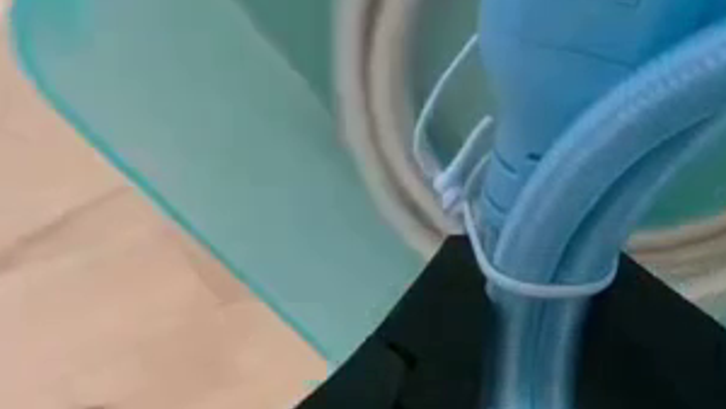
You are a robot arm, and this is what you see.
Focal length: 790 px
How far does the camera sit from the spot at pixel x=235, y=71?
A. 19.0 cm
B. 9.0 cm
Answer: A
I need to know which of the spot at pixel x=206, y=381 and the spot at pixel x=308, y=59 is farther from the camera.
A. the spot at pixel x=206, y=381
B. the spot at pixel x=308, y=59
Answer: A
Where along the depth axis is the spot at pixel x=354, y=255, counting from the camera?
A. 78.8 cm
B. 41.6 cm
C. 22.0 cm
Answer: C
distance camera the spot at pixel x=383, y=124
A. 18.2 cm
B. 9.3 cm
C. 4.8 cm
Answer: A
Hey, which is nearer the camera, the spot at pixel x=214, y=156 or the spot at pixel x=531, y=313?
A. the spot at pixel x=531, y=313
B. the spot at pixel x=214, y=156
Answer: A
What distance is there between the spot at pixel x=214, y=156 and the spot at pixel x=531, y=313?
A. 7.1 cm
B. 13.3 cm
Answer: B
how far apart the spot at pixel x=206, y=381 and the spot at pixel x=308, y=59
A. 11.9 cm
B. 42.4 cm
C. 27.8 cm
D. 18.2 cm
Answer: A
